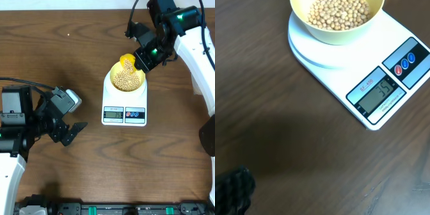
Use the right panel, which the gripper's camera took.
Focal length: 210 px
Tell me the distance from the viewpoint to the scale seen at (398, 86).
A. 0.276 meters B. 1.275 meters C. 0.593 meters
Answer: A.
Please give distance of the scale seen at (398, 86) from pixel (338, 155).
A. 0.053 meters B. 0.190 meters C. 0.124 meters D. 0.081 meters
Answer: C.
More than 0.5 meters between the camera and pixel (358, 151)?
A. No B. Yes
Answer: A.
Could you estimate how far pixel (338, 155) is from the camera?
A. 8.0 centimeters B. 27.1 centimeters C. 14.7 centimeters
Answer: B.
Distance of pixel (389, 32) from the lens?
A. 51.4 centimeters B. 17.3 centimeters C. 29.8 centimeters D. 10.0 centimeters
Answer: C.
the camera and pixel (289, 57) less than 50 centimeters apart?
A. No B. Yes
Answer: B.
